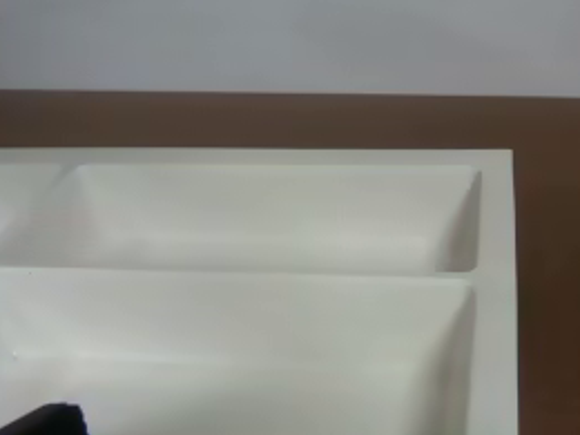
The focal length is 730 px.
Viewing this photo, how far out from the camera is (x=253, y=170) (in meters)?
0.428

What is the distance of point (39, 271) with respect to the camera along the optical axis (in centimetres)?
37.1

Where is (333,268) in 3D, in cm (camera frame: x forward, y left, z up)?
(42.4, -2.6, -2.9)

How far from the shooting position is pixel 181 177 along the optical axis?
0.443 meters

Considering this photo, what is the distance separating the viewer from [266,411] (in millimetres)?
336

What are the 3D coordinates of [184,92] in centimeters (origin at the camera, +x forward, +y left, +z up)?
(68.4, 9.3, 11.5)

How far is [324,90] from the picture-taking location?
643 millimetres

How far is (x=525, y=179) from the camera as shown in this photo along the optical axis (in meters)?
0.474

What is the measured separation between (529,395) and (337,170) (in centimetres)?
16.5

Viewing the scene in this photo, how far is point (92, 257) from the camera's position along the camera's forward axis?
1.502 feet

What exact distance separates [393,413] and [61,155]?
0.271 m

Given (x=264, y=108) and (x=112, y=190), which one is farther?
(x=264, y=108)

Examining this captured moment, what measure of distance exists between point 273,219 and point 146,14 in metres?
0.302

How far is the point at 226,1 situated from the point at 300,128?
13.4 centimetres

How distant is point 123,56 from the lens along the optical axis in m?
0.684

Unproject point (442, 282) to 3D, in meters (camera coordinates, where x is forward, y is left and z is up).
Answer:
(0.315, -0.067, -0.029)

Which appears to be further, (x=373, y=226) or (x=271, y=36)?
(x=271, y=36)

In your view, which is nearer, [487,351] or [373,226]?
[487,351]

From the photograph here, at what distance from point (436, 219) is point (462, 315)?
0.104 metres

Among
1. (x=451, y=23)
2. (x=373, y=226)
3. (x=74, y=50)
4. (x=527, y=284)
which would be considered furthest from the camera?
(x=74, y=50)

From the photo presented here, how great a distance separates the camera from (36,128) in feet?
2.122

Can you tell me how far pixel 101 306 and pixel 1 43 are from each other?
437mm

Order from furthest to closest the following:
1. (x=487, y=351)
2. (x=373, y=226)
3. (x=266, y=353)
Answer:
1. (x=373, y=226)
2. (x=266, y=353)
3. (x=487, y=351)
